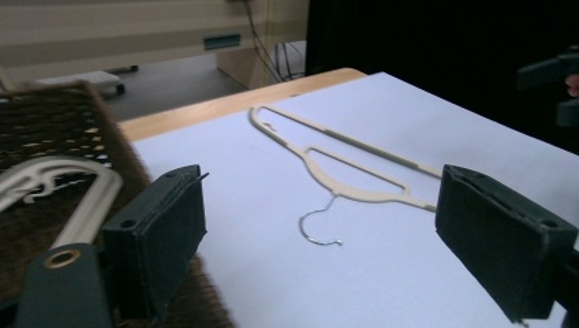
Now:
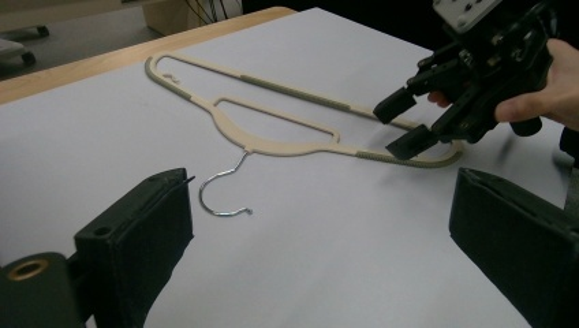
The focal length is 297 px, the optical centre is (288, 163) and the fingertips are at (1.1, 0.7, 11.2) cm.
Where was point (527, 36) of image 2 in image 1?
out of view
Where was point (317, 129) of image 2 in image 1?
[391, 182]
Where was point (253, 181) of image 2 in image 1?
[341, 219]
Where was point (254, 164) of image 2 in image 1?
[341, 206]
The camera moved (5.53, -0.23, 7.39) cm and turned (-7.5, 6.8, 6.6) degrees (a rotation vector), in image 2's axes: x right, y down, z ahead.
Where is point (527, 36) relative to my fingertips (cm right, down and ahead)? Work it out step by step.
Match in image 1: out of view, so can't triangulate
Depth ≈ 20.7 cm
Right of the camera ≈ 16.9 cm
Down from the camera ≈ -9.0 cm
Offset = (right, down, depth) − fingertips = (16.9, -9.0, 20.7) − (1.1, 0.7, 11.2) = (15.8, -9.7, 9.5) cm
If I closed now, would that point be between the fingertips? no
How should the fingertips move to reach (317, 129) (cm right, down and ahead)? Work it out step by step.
Match in image 1: (391, 182)
Lens distortion: small
With the camera's turn undone = (391, 182) rotated by (7.5, -6.8, -6.6) degrees = (352, 133)
Disparity in x = 352 − 317 = 35 px
Pixels from centre = 352 − 288 = 64 px
Depth = (focal length × move right − pixels from centre × move ahead) ÷ disparity = (297 × 5.53 − 64 × 7.39) ÷ 35 = (1642.41 − 472.96) ÷ 35 = 1169.45 ÷ 35 = 33.4 cm
Right of the camera = (x − centre x) × depth ÷ focal length = (317 − 288) × 33.4 ÷ 297 = 3.3 cm
Down from the camera = (y − centre y) × depth ÷ focal length = (129 − 163) × 33.4 ÷ 297 = -3.8 cm
Offset = (right, down, depth) − fingertips = (3.3, -3.8, 33.4) − (1.1, 0.7, 11.2) = (2.2, -4.5, 22.2) cm
If I closed now, would that point be between the fingertips? no
